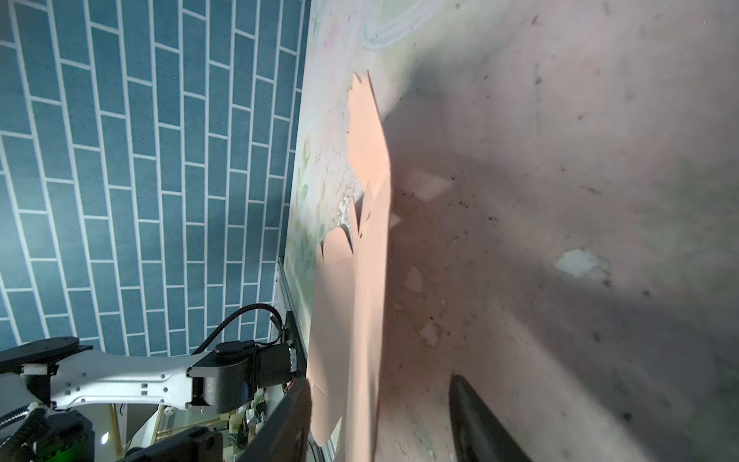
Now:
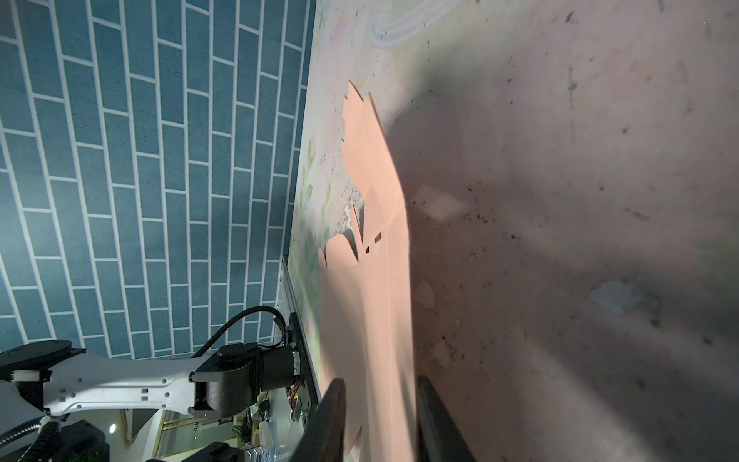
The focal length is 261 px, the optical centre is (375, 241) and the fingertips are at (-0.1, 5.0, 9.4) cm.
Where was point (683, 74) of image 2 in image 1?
[624, 68]
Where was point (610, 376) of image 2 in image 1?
[572, 334]
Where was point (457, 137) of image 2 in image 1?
[441, 131]
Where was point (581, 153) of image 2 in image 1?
[546, 139]
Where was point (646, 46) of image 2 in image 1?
[596, 44]
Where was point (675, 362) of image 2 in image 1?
[622, 314]
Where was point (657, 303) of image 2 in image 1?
[608, 266]
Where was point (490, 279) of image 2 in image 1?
[472, 259]
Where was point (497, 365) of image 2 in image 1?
[479, 337]
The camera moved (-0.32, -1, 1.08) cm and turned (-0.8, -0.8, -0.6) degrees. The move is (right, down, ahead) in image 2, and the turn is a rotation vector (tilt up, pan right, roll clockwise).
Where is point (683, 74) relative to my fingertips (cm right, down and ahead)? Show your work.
Match in image 1: (624, 68)
Lens distortion: small
Corrected for the turn = (624, 68) rotated by (0.8, 0.8, 0.6) degrees = (635, 63)
Parallax in x = 635 - 683 = -48 px
Pixels from centre = 635 - 375 = 260 px
Depth = (focal length * move right - pixels from centre * move ahead) / parallax = (261 * (-0.32) - 260 * 1.08) / (-48) = (-83.52 - 280.8) / (-48) = -364.32 / (-48) = 7.6 cm
Right of the camera ~ 8.9 cm
Down from the camera ~ -4.6 cm
From the fingertips = (right, down, depth) - fingertips = (8.9, -4.6, 7.6) - (-0.1, 5.0, 9.4) = (9.0, -9.6, -1.8) cm
Between the fingers? no
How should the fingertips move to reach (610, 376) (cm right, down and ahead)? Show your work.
Match in image 1: (572, 334)
Lens distortion: small
Corrected for the turn = (572, 334) rotated by (0.8, 0.8, 0.6) degrees = (576, 333)
Parallax in y = 333 - 376 = -43 px
Pixels from centre = 333 - 241 = 92 px
Depth = (focal length * move down - pixels from centre * move ahead) / parallax = (261 * (-1) - 92 * 1.08) / (-43) = (-261 - 99.36) / (-43) = -360.36 / (-43) = 8.4 cm
Right of the camera ~ 7.6 cm
Down from the camera ~ 4.1 cm
From the fingertips = (right, down, depth) - fingertips = (7.6, 4.1, 8.4) - (-0.1, 5.0, 9.4) = (7.7, -0.9, -1.0) cm
Between the fingers? no
